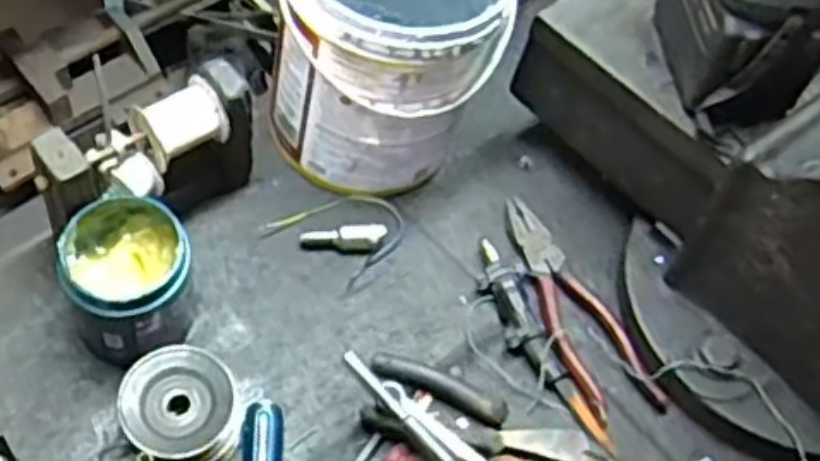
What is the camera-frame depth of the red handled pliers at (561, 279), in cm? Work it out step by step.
Edge pixels: (526, 205), (648, 401)
Actual span across the view: about 18.1 cm
Span in pixels = sqrt((648 - 526)^2 + (401 - 205)^2) = 231 px
Focal length: about 960 px
Depth = focal length * actual span / span in pixels = 960 * 18.1 / 231 = 75.2 cm
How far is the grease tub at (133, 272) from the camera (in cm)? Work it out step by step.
Edge pixels: (124, 196), (124, 369)
Actual span across the view: about 13.0 cm
Span in pixels = 369 - 196 = 173 px
Depth = focal length * actual span / span in pixels = 960 * 13.0 / 173 = 72.1 cm
